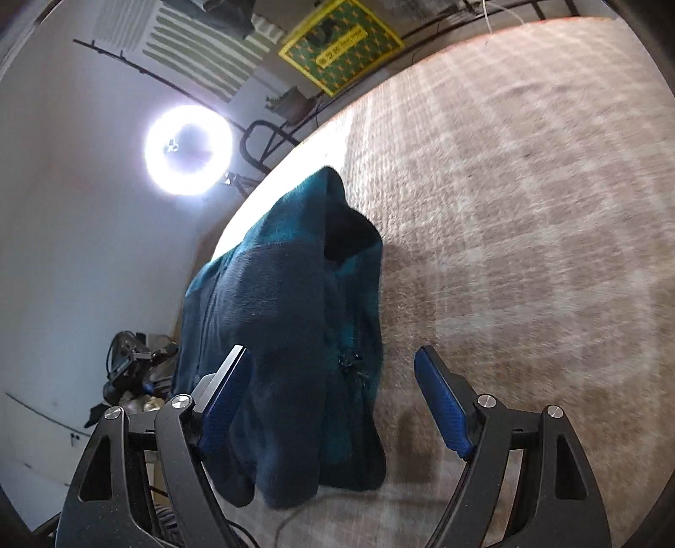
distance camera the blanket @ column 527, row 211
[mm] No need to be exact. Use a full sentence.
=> The depth of the blanket @ column 527, row 211 is 119 mm.
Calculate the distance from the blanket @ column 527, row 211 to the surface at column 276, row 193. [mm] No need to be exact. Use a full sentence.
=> The distance from the blanket @ column 527, row 211 to the surface at column 276, row 193 is 412 mm.
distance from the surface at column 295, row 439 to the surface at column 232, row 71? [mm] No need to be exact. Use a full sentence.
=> The straight-line distance between the surface at column 295, row 439 and the surface at column 232, row 71 is 1154 mm.
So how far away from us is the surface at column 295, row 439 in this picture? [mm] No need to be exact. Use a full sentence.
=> Judging by eye, the surface at column 295, row 439 is 110 mm from the camera.
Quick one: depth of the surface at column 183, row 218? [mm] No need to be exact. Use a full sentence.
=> The surface at column 183, row 218 lies at roughly 2363 mm from the camera.
